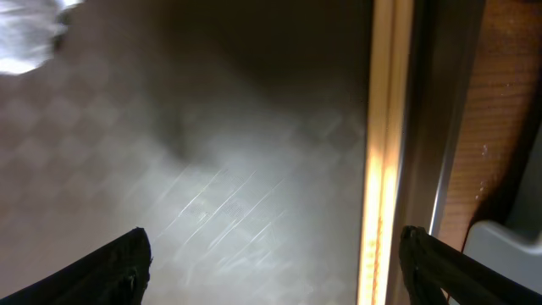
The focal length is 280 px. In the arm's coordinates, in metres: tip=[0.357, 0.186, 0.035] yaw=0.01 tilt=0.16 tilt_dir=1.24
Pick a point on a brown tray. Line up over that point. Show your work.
Brown tray: pixel (212, 169)
Where the gripper would land: (264, 195)
Error right in the image ~ -0.025 m
Error up in the image ~ 0.014 m
Image right, in the arm's axes = (cos(yaw), sin(yaw)) = (cos(0.01), sin(0.01)) = (1.000, 0.010)
Image up, in the arm's axes = (-sin(yaw), cos(yaw)) = (-0.010, 1.000)
Move = error right * image right + error up * image up = -0.025 * (1.000, 0.010) + 0.014 * (-0.010, 1.000) = (-0.025, 0.014) m
Target = tip + move = (0.357, 0.186) + (-0.025, 0.014) = (0.332, 0.200) m
Distance to move = sqrt((-0.025)**2 + 0.014**2) = 0.029 m
Lined up before the move (within 0.02 m)? 0.029 >= 0.02, so no
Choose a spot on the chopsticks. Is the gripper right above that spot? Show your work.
Chopsticks: pixel (383, 127)
Where the gripper would land: (264, 195)
Error right in the image ~ 0.056 m
Error up in the image ~ 0.035 m
Image right, in the arm's axes = (cos(yaw), sin(yaw)) = (cos(0.01), sin(0.01)) = (1.000, 0.010)
Image up, in the arm's axes = (-sin(yaw), cos(yaw)) = (-0.010, 1.000)
Move = error right * image right + error up * image up = 0.056 * (1.000, 0.010) + 0.035 * (-0.010, 1.000) = (0.056, 0.036) m
Target = tip + move = (0.357, 0.186) + (0.056, 0.036) = (0.413, 0.222) m
Distance to move = sqrt(0.056**2 + 0.036**2) = 0.067 m
Lined up (within 0.02 m)? 0.067 >= 0.02, so no
